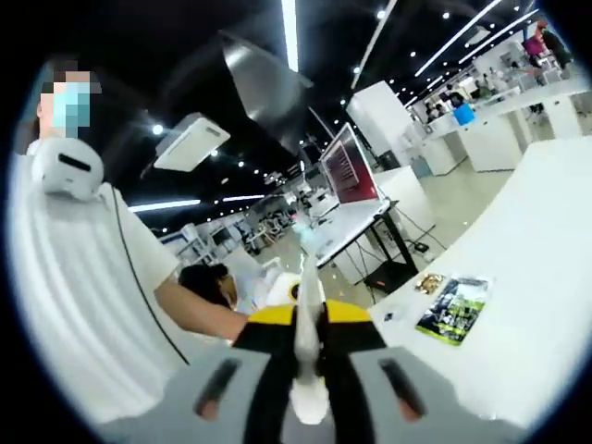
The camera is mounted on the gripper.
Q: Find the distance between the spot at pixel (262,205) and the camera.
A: 5.04 metres.
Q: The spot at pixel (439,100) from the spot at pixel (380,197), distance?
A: 5.57 metres.
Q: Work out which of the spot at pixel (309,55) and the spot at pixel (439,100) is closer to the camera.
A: The spot at pixel (309,55).
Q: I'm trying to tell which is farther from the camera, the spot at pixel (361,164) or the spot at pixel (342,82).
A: The spot at pixel (342,82).
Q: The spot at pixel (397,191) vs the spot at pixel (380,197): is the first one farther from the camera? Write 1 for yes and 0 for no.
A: 1
